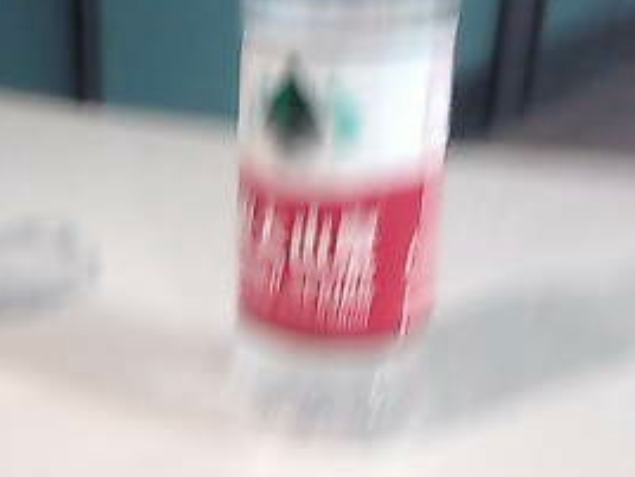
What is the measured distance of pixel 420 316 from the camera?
0.34 m

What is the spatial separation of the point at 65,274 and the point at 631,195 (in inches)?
12.19

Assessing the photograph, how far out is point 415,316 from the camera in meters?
0.34

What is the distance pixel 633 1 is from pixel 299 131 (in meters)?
4.49

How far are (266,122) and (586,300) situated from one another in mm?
210

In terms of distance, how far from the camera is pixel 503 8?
11.828 ft

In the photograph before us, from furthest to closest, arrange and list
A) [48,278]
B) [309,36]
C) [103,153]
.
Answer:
1. [103,153]
2. [48,278]
3. [309,36]

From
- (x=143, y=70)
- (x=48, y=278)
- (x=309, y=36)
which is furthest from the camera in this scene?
(x=143, y=70)

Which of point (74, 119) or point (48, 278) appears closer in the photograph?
point (48, 278)

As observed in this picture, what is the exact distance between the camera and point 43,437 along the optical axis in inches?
13.37

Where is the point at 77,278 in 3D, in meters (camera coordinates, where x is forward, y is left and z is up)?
(0.462, 0.105, -0.017)

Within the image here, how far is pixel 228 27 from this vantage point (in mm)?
2450

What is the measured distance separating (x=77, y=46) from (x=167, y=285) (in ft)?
5.54

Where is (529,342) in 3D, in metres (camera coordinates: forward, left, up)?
(0.427, -0.080, -0.040)

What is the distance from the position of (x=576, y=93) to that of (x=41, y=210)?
3.92 m

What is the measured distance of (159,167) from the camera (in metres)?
0.62

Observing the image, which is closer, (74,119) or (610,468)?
(610,468)

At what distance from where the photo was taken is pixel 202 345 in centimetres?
41.0

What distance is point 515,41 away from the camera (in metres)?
3.72

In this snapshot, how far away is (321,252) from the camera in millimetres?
317

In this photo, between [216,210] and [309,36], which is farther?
[216,210]

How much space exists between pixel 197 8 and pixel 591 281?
196.1cm

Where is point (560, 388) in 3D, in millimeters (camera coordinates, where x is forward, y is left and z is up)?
(395, -84, -53)
